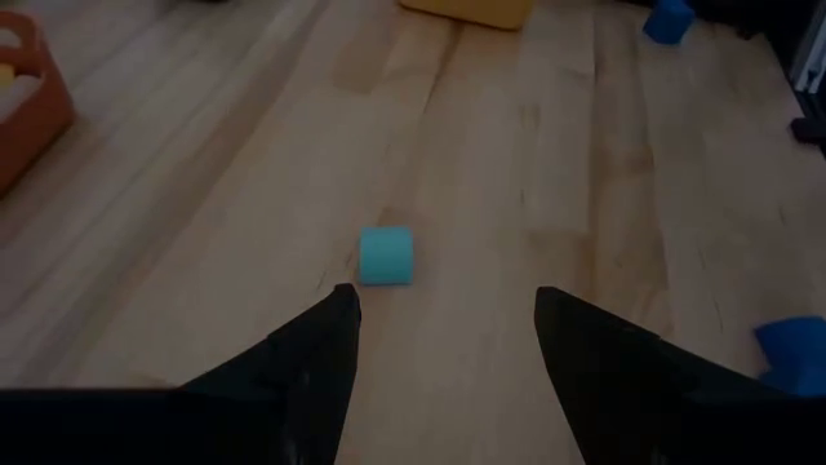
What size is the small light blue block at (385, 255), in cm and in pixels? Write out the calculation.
Real size: about 3.2 cm
Endpoints: (385, 227), (385, 284)
Size in the image = 284 - 227 = 57 px
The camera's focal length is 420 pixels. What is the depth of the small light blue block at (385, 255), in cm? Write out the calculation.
Distance = focal length * real size / size in the image = 420 * 3.2 / 57 = 23.6 cm
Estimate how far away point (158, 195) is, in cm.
26.0
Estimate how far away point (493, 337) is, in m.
0.23
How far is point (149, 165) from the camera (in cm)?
27.3
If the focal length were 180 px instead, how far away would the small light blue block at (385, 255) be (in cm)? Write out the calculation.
Distance = focal length * real size / size in the image = 180 * 3.2 / 57 = 10.1 cm
